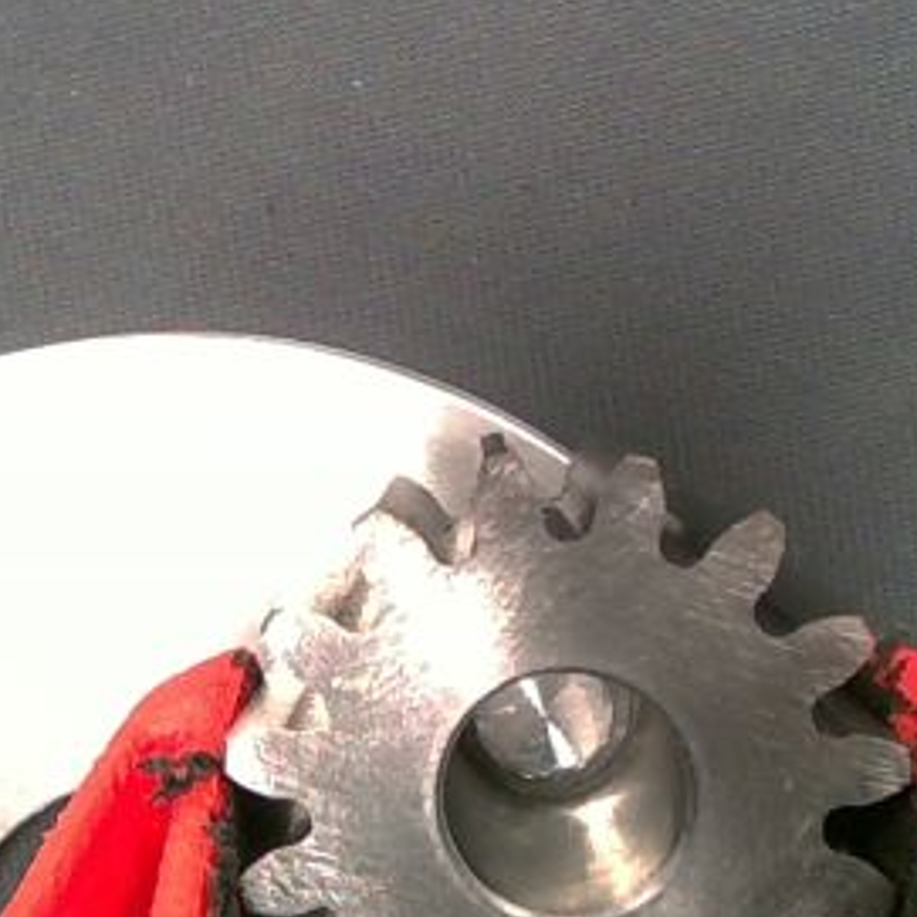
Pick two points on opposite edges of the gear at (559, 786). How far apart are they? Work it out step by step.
True span ≈ 3.5 cm
Edges: (256, 717), (833, 850)
Span in pixels = √((833 - 256)² + (850 - 717)²) = 592 px
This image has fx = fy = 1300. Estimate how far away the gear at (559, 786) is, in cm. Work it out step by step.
Depth = focal length × true span / span in pixels = 1300 × 3.5 / 592 = 7.7 cm
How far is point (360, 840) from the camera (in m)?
0.075
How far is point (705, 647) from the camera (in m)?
0.076
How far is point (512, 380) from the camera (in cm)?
13.7
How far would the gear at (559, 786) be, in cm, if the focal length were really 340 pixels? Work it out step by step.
Depth = focal length × true span / span in pixels = 340 × 3.5 / 592 = 2.0 cm
